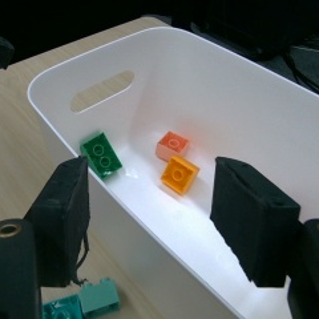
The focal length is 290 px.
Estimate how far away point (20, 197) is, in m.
0.339
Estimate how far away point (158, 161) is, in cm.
36.9
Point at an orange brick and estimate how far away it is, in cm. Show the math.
Location: (180, 174)
Endpoints: (170, 188), (187, 161)
Apparent span = sqrt((187 - 170)**2 + (188 - 161)**2) = 32 px
True span ~ 3.7 cm
Depth = focal length * true span / apparent span = 290 * 3.7 / 32 = 33.5 cm
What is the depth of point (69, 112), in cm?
29.3
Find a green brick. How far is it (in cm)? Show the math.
Location: (103, 154)
Endpoints: (90, 139), (111, 174)
Apparent span = sqrt((111 - 90)**2 + (174 - 139)**2) = 41 px
True span ~ 4.8 cm
Depth = focal length * true span / apparent span = 290 * 4.8 / 41 = 34.0 cm
